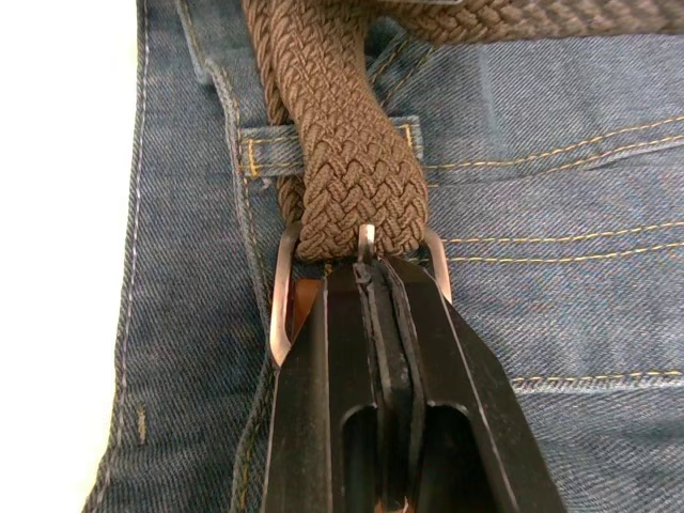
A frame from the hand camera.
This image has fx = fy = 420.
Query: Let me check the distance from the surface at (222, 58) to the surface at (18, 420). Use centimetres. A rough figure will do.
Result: 12 centimetres
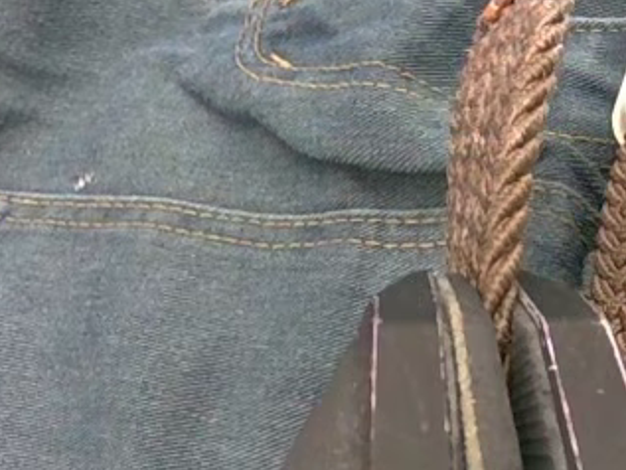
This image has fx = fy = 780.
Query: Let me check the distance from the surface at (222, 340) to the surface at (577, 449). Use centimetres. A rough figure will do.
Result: 14 centimetres
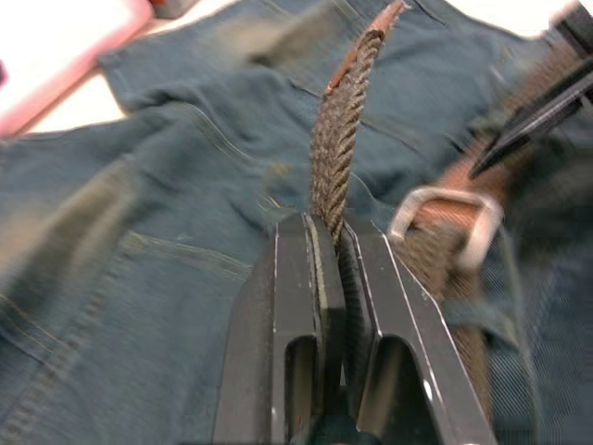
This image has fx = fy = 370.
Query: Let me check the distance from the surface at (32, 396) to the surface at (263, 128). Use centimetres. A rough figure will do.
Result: 24 centimetres
